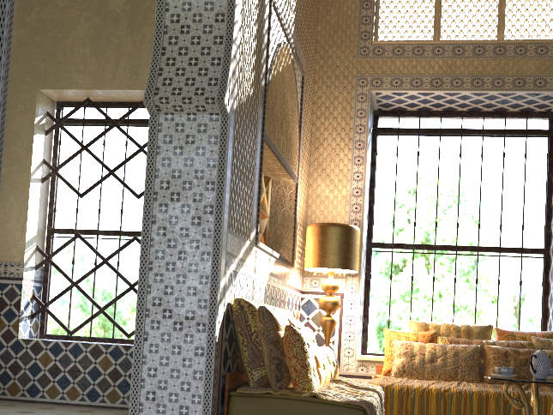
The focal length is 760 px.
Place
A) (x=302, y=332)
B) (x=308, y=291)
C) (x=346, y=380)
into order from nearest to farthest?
(x=302, y=332) → (x=346, y=380) → (x=308, y=291)

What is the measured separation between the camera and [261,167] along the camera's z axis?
7.95 m

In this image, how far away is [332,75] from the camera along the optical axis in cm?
1168

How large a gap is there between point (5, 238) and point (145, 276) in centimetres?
661

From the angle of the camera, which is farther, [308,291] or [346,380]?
[308,291]

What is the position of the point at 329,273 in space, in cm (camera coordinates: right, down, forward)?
(73, 91, 1034)

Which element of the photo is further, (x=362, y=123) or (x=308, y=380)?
(x=362, y=123)

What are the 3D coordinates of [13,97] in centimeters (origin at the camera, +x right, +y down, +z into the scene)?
(-424, -175, 1256)

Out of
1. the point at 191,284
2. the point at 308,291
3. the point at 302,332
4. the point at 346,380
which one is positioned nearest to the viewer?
the point at 191,284

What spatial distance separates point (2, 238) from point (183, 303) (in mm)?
6887

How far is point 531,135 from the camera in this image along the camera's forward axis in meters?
12.0

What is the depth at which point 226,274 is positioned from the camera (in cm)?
666

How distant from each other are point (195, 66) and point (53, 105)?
7167 mm

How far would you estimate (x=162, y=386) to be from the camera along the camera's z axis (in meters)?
6.22

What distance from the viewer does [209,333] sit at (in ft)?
20.4

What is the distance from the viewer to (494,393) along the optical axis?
9228 millimetres

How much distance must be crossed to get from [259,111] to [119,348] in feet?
17.5

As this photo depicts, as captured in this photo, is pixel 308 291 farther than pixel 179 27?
Yes

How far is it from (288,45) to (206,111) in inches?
123

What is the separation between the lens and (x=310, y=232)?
10.3m

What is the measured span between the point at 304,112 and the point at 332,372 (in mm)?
4140

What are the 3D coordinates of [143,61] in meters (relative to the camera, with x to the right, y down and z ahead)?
(-2.08, -2.27, 12.27)

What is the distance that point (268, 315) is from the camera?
6736mm
